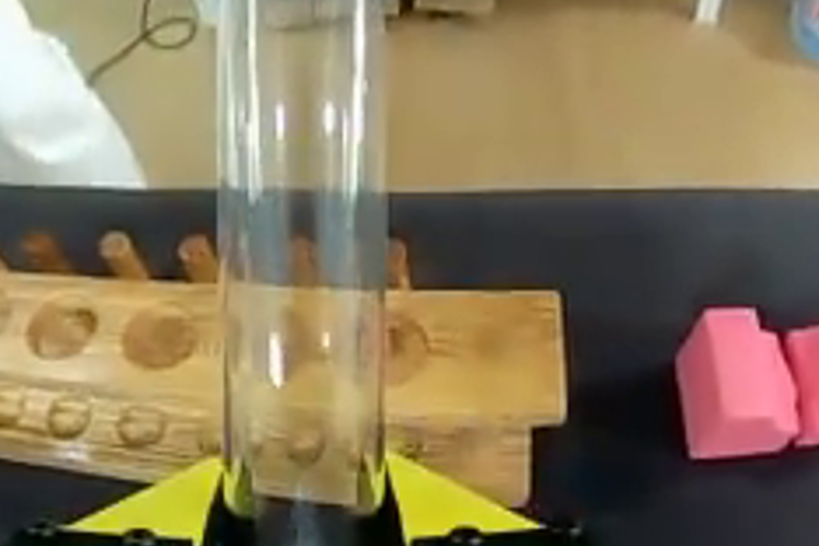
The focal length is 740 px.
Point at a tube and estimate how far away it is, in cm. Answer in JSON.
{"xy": [306, 26], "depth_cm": 11.0}
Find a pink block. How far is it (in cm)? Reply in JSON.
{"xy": [740, 404], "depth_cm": 20.7}
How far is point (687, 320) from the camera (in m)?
0.265
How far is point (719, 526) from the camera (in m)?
0.212
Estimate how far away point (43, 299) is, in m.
0.205
